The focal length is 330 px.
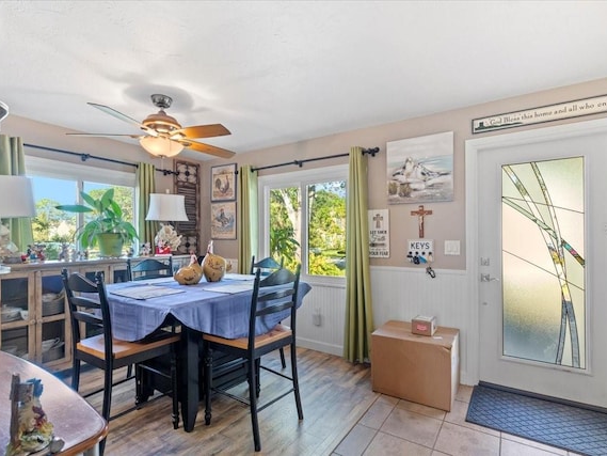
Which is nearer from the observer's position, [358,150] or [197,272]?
[197,272]

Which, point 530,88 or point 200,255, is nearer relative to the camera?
point 530,88

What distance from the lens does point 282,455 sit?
196cm

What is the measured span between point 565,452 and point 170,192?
448cm

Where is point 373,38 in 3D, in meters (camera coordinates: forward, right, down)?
(1.87, 0.40, -1.07)

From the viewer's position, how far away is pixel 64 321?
3081mm

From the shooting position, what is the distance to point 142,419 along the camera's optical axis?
233 cm

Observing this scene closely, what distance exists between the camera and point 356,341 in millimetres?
3280

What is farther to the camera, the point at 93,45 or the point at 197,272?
the point at 197,272

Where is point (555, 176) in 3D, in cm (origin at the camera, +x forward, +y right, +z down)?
(251, 195, -40)

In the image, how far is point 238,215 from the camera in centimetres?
437

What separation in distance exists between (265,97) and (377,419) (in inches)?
101

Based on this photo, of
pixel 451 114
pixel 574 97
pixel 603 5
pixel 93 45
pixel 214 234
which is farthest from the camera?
pixel 214 234

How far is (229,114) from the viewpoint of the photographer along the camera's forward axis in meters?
3.07

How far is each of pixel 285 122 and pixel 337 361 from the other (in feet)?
8.02

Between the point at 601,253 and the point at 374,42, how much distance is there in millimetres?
2201

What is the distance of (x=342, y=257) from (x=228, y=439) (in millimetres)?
2018

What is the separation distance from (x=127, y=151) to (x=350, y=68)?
9.74 ft

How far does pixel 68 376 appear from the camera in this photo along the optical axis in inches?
118

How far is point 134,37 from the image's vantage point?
1879 millimetres

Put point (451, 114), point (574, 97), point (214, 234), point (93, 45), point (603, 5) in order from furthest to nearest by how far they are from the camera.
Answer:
point (214, 234) > point (451, 114) > point (574, 97) > point (93, 45) > point (603, 5)

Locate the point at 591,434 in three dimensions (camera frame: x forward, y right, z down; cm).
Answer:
(206, 184, 132)

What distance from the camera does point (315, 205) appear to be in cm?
385
